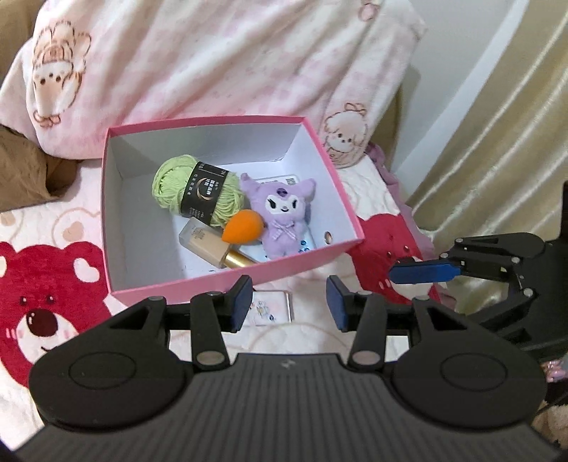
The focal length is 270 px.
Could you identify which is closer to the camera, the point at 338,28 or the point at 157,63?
the point at 157,63

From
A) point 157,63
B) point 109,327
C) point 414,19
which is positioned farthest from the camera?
point 414,19

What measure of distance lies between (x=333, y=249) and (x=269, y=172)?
0.636 feet

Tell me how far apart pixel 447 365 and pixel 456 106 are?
0.96m

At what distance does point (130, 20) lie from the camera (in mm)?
199

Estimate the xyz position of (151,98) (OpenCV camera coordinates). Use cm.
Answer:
(-17.6, -15.8, 28.9)

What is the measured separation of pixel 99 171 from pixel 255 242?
0.881 feet

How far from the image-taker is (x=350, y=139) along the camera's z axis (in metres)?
0.45

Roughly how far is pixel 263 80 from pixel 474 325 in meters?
0.37

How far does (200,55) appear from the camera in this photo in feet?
0.92

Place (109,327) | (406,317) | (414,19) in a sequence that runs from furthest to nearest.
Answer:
(414,19)
(406,317)
(109,327)

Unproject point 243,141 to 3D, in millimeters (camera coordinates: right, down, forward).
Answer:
(-62, -115, 378)

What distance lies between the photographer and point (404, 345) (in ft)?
1.17

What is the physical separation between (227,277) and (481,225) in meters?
0.69

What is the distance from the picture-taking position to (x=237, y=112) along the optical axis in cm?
36.4

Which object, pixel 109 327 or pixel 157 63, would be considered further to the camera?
pixel 157 63

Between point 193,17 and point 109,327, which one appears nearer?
point 109,327

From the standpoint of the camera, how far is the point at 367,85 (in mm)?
391

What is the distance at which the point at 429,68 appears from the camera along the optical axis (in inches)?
23.60

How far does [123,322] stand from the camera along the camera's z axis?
0.07 meters

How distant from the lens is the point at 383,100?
421 millimetres

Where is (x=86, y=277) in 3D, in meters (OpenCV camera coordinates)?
(-0.251, 0.072, 0.261)

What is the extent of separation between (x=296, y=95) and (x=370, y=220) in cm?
24.8
